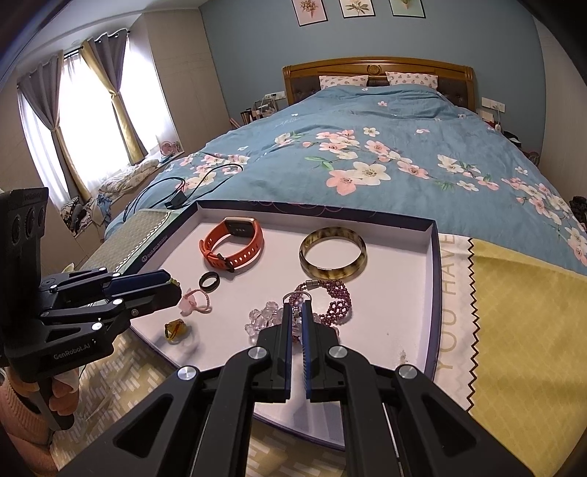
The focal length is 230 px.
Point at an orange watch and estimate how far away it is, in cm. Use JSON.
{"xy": [247, 227], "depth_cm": 23.9}
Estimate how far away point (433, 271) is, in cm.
15.3
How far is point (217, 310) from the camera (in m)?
0.189
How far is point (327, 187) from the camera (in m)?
0.422
